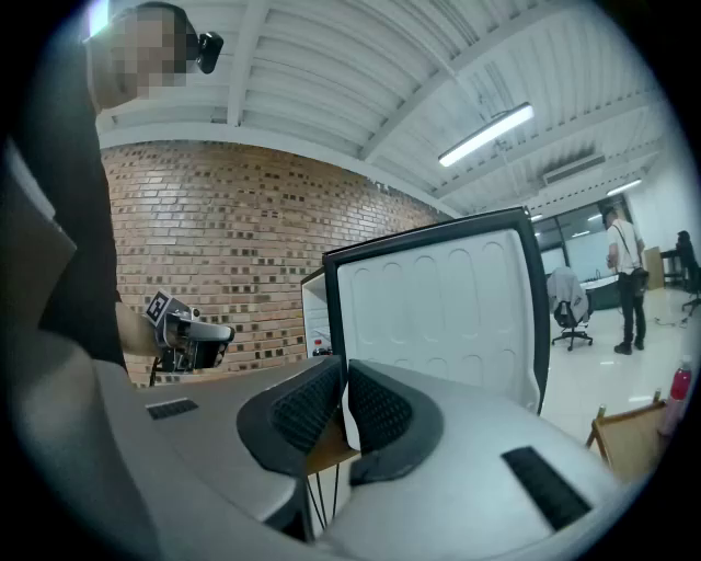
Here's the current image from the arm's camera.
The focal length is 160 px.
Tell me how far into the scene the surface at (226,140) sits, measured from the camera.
38 in
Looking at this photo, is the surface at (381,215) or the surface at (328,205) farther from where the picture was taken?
the surface at (381,215)
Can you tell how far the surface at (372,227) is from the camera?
65 in
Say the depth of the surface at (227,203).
38 in
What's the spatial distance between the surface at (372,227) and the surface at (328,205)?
20 in
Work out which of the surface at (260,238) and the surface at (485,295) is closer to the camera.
the surface at (485,295)
